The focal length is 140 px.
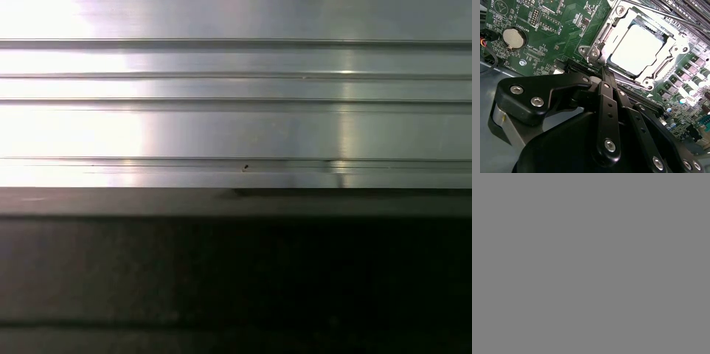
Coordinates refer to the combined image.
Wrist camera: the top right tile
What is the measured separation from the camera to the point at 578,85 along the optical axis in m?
0.10

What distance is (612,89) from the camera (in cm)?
12.7

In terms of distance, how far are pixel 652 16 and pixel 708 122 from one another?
0.568 ft

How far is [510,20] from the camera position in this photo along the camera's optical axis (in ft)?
0.45

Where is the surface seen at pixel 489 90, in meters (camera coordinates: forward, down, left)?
(0.137, 0.006, 0.102)

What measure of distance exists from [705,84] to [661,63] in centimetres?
7.2

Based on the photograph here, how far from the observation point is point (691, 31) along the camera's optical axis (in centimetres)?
14.2

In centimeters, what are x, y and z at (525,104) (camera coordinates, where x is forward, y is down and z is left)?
(6.9, 0.9, 3.4)

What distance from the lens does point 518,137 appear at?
6.6cm

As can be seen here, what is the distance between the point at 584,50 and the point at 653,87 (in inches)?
3.82

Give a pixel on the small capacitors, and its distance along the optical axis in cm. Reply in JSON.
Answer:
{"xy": [680, 98], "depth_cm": 17.9}

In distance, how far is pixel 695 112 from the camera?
0.20 metres

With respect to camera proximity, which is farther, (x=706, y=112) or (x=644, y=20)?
(x=706, y=112)

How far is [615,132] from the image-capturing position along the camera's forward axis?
0.241ft

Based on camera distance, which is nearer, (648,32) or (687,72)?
(648,32)

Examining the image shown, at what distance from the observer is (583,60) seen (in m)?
0.16

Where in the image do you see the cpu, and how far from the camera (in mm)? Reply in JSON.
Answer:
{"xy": [636, 50], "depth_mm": 145}

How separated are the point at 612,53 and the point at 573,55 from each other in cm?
4.3

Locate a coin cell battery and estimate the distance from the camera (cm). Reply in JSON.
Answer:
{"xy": [512, 37], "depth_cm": 14.1}

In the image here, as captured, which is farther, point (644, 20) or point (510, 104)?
point (644, 20)
